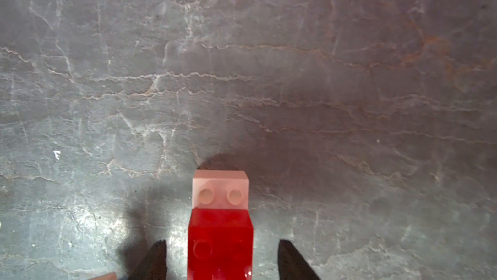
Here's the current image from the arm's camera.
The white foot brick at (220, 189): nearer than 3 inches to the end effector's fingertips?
yes
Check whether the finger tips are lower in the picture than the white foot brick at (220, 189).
yes
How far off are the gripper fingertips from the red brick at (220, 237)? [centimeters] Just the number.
0.8
